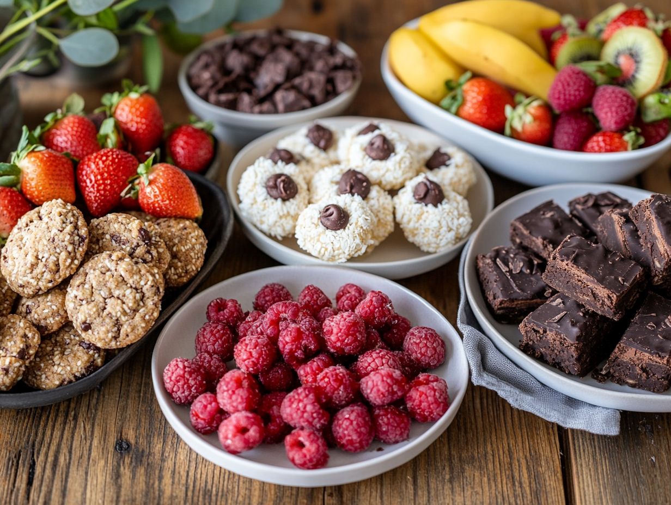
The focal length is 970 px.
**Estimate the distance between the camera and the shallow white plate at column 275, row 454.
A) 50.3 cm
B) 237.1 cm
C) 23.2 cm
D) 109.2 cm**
A

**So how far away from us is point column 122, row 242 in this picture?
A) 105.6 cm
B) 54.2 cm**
B

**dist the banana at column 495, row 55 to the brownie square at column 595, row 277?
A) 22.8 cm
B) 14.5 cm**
A

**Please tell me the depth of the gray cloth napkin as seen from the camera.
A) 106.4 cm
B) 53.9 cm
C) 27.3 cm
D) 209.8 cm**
B

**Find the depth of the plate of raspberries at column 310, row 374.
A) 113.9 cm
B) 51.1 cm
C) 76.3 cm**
B

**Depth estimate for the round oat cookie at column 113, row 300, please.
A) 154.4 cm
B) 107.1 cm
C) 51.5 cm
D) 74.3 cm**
C

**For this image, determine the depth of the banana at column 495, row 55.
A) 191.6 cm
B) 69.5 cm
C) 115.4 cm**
B

